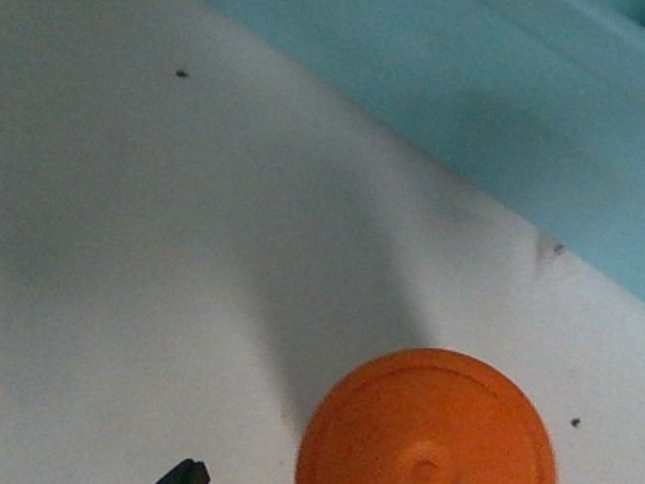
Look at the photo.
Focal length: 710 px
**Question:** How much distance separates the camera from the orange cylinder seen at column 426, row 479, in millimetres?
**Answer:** The orange cylinder seen at column 426, row 479 sits about 119 millimetres away.

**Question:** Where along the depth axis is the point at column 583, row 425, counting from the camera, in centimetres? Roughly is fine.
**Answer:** The camera is 20 centimetres from the point at column 583, row 425.

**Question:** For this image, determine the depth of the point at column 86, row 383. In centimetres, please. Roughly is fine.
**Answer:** 21 centimetres.

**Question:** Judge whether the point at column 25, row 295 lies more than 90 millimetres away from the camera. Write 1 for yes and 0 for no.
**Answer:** 1

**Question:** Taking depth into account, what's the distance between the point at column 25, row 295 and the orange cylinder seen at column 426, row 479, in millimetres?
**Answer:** About 147 millimetres, straight-line.

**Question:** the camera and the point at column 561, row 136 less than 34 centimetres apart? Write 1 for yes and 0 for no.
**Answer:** 1

